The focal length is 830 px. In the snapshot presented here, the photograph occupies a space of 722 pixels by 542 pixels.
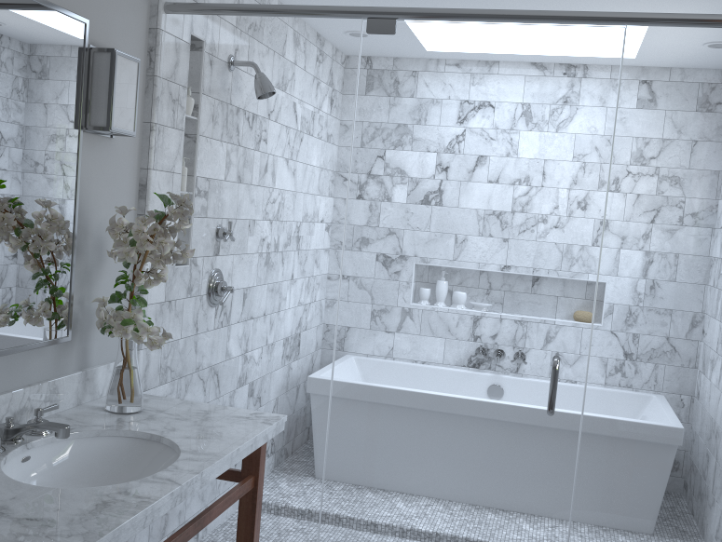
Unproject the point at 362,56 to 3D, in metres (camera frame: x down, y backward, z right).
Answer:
(-2.06, -7.97, 0.02)

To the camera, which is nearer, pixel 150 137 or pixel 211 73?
pixel 150 137

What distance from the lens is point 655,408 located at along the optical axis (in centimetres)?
615

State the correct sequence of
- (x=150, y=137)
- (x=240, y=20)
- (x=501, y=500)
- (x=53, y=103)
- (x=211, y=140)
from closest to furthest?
(x=53, y=103) → (x=150, y=137) → (x=501, y=500) → (x=211, y=140) → (x=240, y=20)

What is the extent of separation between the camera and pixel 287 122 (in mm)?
7006

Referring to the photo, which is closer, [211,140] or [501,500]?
[501,500]

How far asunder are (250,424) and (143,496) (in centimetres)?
73

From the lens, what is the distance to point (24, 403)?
236 cm

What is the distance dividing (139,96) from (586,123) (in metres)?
5.25

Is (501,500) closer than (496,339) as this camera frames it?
Yes

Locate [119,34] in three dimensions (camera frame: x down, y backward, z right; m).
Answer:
(-0.77, -2.70, -0.79)

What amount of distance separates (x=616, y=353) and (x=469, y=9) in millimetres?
4427

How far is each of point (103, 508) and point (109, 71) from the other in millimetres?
1368

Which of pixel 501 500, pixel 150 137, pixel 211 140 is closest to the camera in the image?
pixel 150 137

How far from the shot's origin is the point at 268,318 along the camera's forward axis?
6.24 meters

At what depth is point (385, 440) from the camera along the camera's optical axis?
19.0ft

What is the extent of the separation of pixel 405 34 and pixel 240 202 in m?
2.33

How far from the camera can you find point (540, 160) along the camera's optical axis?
7.17 meters

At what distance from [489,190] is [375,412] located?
2330mm

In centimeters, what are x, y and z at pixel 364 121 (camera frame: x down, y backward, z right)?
(-138, -768, 3)

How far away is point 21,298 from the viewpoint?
7.51 ft

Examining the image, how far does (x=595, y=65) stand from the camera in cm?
750

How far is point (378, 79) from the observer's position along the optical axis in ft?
25.7
